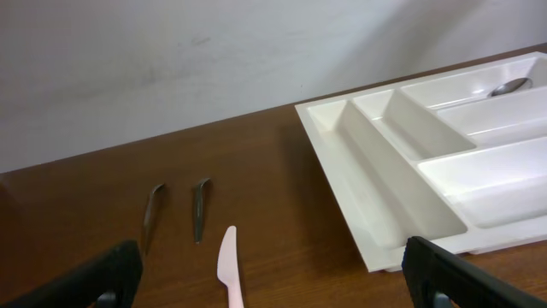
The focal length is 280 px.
**Question:** How should I move, left or right, to get my gripper in line with the pale plastic knife seen at (x=226, y=269)? Reply in plain English.
**Answer:** Should be left.

**Question:** How much further along its pointing direction must the tool tip go to reach the level of the pale plastic knife seen at (x=226, y=269)? [inches] Reply in plain English.
**Answer:** 5.4 inches along the approach axis.

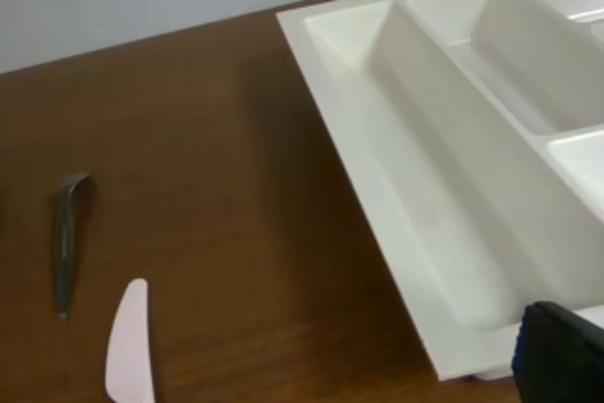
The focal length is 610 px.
**Question:** How should I move, left or right, to get my gripper in line with the pale plastic knife seen at (x=127, y=368)? Reply in plain English.
**Answer:** Should be left.

**Question:** How much further along its pointing direction must the tool tip go to reach the level of the pale plastic knife seen at (x=127, y=368)? [inches] Reply in plain English.
**Answer:** 5.5 inches along the approach axis.

